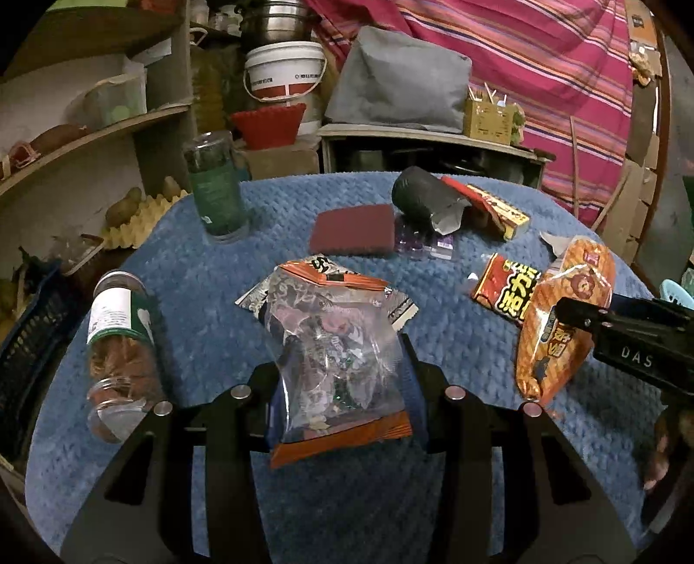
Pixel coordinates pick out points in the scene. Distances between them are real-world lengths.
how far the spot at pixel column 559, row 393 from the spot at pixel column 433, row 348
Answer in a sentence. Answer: The direct distance between the spot at pixel column 559, row 393 and the spot at pixel column 433, row 348 works out to 102 mm.
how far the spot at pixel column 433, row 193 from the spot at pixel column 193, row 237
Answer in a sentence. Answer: The direct distance between the spot at pixel column 433, row 193 and the spot at pixel column 193, row 237 works out to 290 mm.
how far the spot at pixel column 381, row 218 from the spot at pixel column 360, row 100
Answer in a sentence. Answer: The direct distance between the spot at pixel column 381, row 218 and the spot at pixel column 360, row 100 works out to 759 mm.
